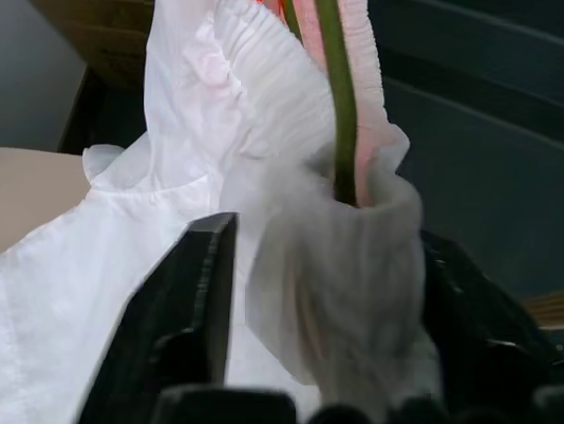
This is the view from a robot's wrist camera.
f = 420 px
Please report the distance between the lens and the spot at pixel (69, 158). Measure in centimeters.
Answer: In camera coordinates, the spot at pixel (69, 158) has a depth of 30.5 centimeters.
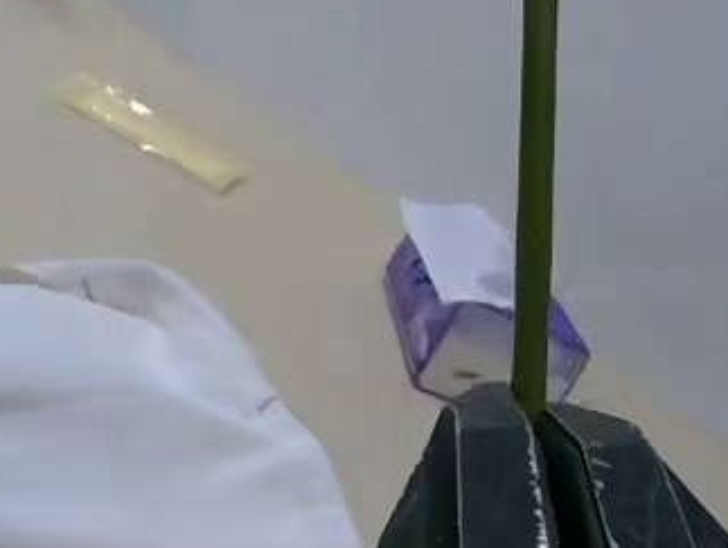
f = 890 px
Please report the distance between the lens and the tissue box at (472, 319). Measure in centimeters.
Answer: In camera coordinates, the tissue box at (472, 319) has a depth of 46.0 centimeters.
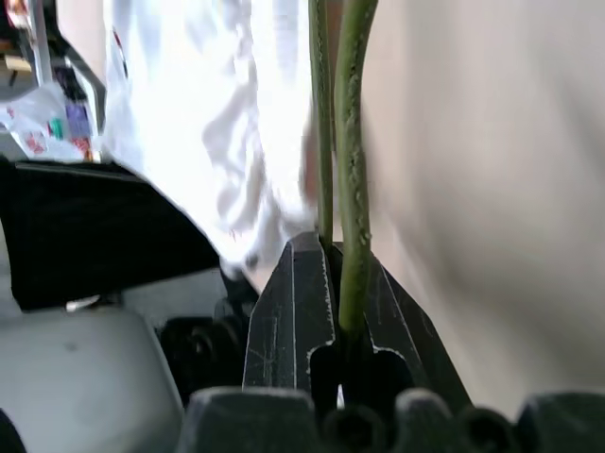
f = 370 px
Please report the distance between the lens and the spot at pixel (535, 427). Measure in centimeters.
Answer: In camera coordinates, the spot at pixel (535, 427) has a depth of 4.7 centimeters.
